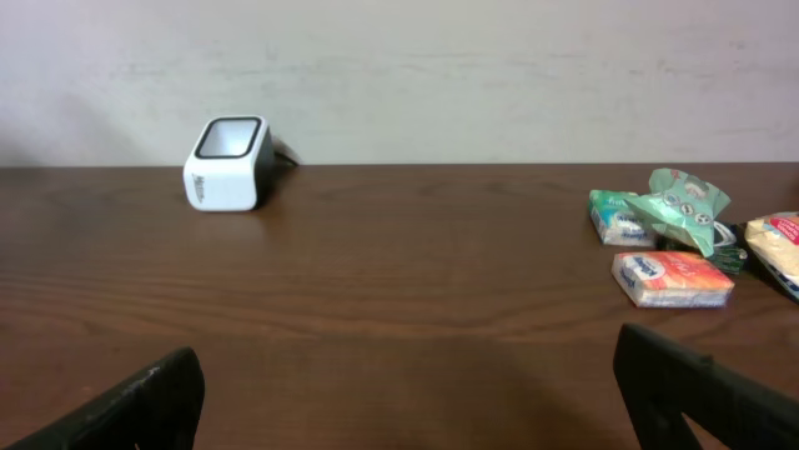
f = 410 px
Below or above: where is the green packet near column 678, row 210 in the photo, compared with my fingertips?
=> above
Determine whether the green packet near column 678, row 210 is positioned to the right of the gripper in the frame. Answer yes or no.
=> yes
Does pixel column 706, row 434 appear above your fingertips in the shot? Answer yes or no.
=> no
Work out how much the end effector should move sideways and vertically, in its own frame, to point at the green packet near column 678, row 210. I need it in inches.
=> right 10 in and down 3 in
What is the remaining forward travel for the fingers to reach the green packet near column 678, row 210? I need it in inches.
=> approximately 10 in
